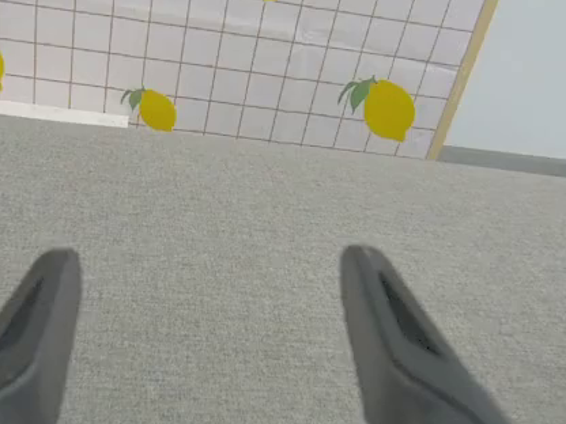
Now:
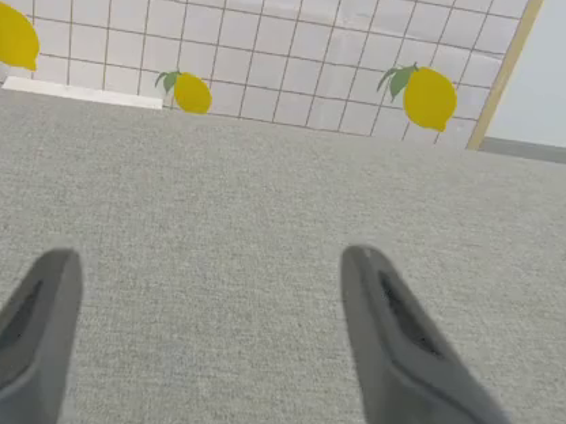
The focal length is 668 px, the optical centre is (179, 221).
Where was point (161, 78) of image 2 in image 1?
[126, 95]
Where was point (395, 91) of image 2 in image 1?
[355, 104]
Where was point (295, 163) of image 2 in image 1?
[247, 176]
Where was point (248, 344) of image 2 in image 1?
[196, 348]
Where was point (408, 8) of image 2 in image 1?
[364, 23]
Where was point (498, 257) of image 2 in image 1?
[438, 260]
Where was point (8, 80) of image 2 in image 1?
out of view
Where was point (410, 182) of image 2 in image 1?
[356, 191]
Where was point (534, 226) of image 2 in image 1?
[473, 229]
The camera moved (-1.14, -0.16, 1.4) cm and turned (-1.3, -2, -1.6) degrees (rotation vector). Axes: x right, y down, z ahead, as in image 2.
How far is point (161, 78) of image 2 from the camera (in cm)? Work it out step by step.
In image 1: (126, 95)
Lens distortion: small
Corrected for the turn = (126, 95) rotated by (1.3, 2, 1.6) degrees = (153, 78)
Disparity in x = 153 - 161 = -8 px, too small to triangulate
Estimated depth ≈ 93.1 cm
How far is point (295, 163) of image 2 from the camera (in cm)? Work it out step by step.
In image 1: (247, 176)
Lens distortion: small
Corrected for the turn = (247, 176) rotated by (1.3, 2, 1.6) degrees = (272, 163)
Disparity in x = 272 - 295 = -23 px
Pixels from centre = 272 - 179 = 93 px
Depth = (focal length · move right - pixels from centre · move ahead) / disparity = (668 · (-1.14) - 93 · 1.4) / (-23) = (-761.52 - 130.2) / (-23) = -891.72 / (-23) = 38.8 cm
